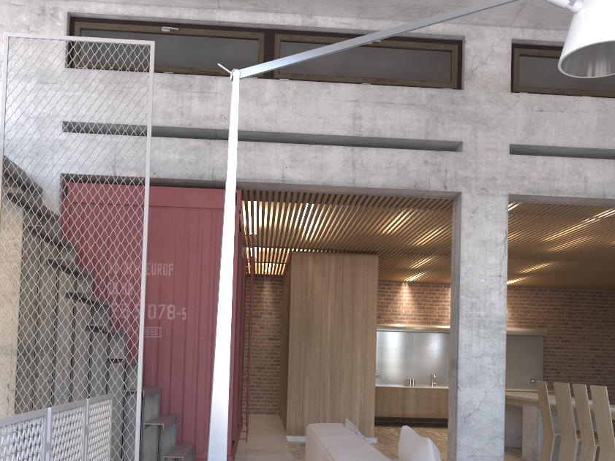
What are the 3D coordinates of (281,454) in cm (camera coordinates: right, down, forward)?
(-35, 295, 816)

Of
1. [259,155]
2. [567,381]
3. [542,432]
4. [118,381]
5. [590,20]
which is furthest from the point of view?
[567,381]

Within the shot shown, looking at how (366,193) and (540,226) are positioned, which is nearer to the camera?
(366,193)

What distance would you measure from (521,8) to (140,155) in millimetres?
4309

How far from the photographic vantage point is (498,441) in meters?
6.70

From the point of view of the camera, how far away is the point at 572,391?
583 inches

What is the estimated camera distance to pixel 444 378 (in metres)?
14.2

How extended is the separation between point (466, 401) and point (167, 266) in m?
3.55

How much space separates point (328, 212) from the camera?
840cm

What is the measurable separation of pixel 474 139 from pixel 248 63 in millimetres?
2620

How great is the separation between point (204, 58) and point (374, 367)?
5719mm

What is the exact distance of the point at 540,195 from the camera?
728 centimetres

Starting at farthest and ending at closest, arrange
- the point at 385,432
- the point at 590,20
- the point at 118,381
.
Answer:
1. the point at 385,432
2. the point at 118,381
3. the point at 590,20

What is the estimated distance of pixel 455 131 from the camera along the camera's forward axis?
7.35m

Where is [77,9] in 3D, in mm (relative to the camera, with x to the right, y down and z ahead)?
(-2463, -2321, 7301)

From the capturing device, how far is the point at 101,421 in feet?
16.9

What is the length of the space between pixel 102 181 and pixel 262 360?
26.5 feet

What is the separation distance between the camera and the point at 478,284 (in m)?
7.03

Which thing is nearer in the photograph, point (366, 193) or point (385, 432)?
point (366, 193)

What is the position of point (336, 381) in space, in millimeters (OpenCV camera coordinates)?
(482, 2523, 10527)

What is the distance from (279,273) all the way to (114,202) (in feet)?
24.1

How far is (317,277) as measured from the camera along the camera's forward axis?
10.9 metres

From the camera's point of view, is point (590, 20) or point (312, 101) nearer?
point (590, 20)
